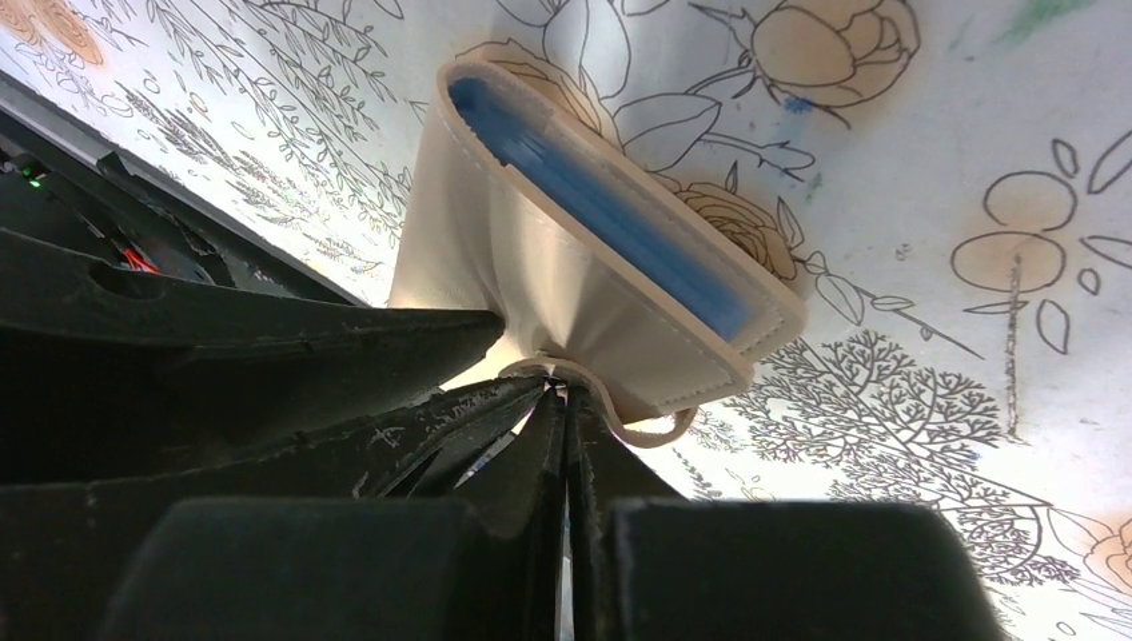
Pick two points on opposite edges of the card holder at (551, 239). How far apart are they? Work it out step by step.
Physical size: about 7.7 cm
Opposite edges: (414, 175), (708, 401)
Size in the image = sqrt((708 - 414)^2 + (401 - 175)^2) = 371 px
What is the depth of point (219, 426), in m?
0.099
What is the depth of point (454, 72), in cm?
10.1
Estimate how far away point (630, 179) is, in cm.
10.0
